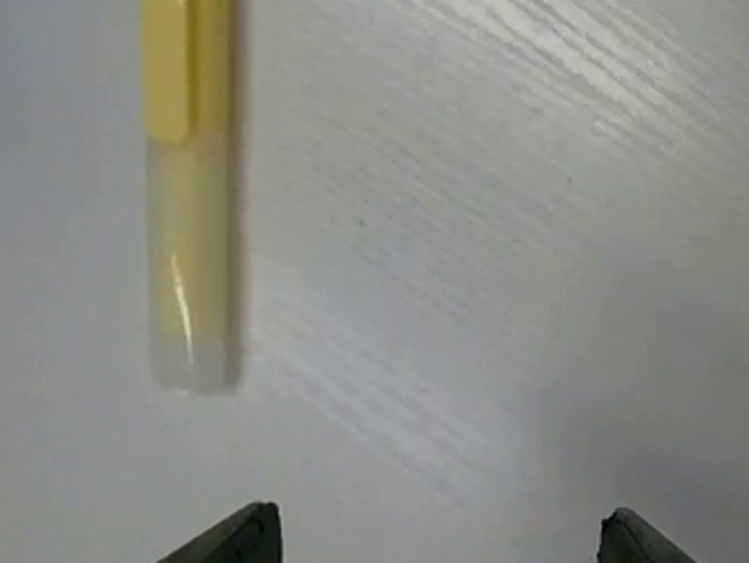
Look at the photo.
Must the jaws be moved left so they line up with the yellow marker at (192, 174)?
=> yes
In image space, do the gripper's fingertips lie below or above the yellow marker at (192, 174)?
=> below
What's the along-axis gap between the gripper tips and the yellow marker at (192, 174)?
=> 12.7 centimetres
